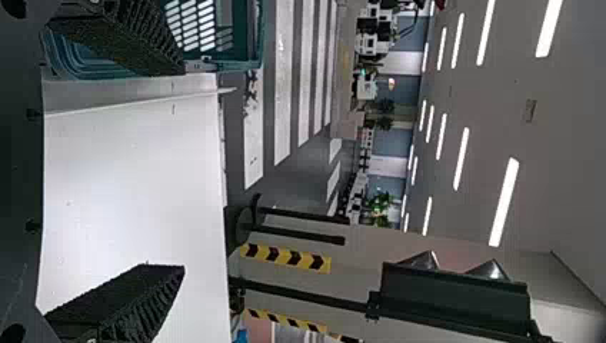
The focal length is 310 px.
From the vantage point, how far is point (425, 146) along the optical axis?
10547 millimetres

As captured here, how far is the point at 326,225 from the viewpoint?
3329 mm

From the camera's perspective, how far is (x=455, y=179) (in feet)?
20.537

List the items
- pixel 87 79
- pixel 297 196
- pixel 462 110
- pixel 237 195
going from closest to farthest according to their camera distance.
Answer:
pixel 87 79
pixel 237 195
pixel 297 196
pixel 462 110

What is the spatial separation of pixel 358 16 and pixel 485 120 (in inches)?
172.33

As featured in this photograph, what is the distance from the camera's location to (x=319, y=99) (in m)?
5.182

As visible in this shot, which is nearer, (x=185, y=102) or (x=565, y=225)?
(x=185, y=102)

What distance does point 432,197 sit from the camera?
27.434ft

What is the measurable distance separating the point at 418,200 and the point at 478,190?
5.674 meters

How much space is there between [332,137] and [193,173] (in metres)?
6.410

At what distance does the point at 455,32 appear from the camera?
8.120 m

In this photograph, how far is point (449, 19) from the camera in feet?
29.584

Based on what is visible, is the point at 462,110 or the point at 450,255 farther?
the point at 462,110

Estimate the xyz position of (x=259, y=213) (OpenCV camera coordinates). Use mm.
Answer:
(-423, 423, 3007)

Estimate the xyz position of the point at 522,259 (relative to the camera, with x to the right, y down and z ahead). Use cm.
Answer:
(188.6, 77.0, 264.1)

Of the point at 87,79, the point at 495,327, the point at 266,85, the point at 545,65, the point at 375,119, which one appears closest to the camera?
the point at 87,79

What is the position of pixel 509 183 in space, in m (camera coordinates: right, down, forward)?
(2.509, 0.165, 3.739)

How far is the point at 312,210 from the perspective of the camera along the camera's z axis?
581.0cm

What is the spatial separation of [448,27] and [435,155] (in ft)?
12.410

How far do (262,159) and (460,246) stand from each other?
202.7 centimetres

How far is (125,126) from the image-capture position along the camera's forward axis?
1.356ft

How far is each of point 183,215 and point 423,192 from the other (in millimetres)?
9798

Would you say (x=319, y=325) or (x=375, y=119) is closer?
(x=319, y=325)
